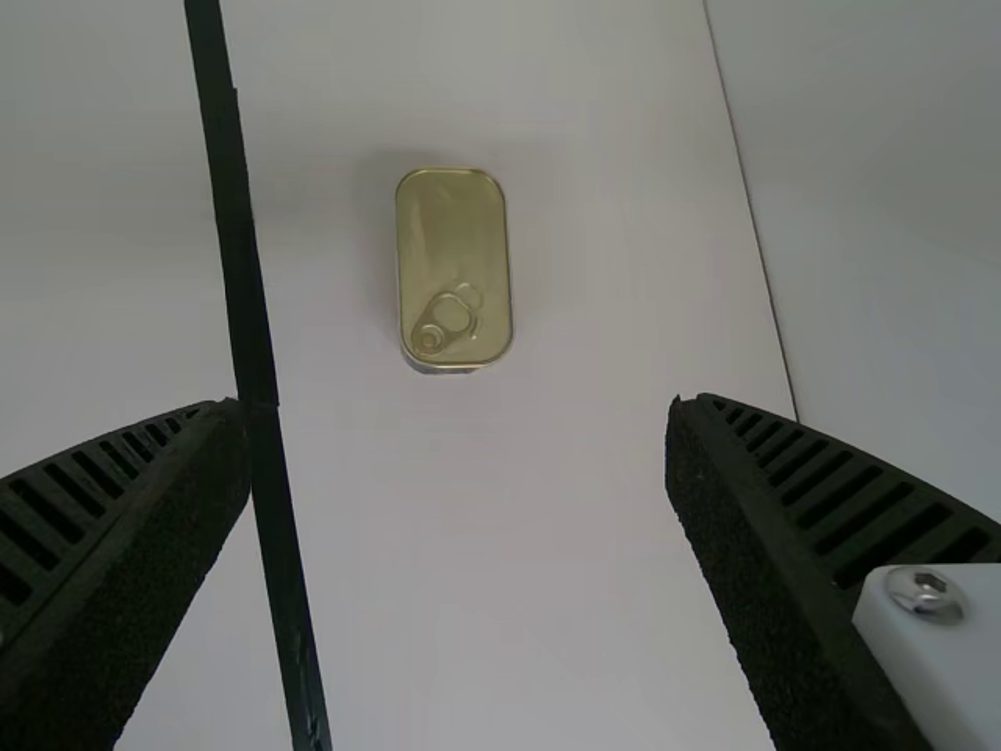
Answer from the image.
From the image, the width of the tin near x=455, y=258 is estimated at 0.054m.
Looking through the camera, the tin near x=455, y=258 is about 0.302m away.
